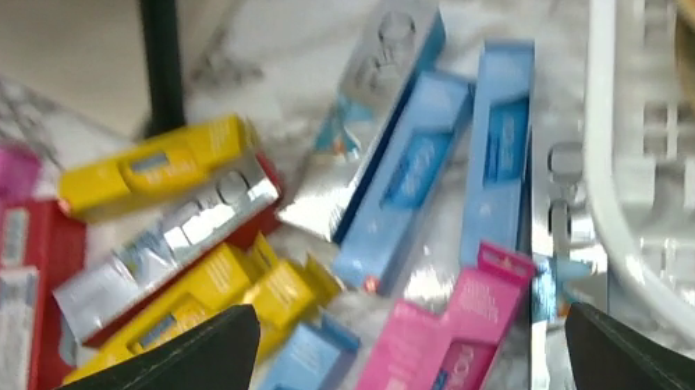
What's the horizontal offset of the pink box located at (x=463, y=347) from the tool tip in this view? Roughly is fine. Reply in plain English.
Just about 1 inch right.
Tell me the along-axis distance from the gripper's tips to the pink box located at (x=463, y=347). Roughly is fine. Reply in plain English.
About 3 inches, forward only.
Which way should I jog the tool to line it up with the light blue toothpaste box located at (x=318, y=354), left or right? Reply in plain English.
Left.
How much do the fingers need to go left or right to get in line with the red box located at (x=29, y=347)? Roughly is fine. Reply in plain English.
Close to 11 inches left.
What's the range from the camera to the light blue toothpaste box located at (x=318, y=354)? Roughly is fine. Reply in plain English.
Its depth is about 14 inches.
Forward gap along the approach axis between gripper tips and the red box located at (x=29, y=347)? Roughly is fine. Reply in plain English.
I'd say 5 inches.
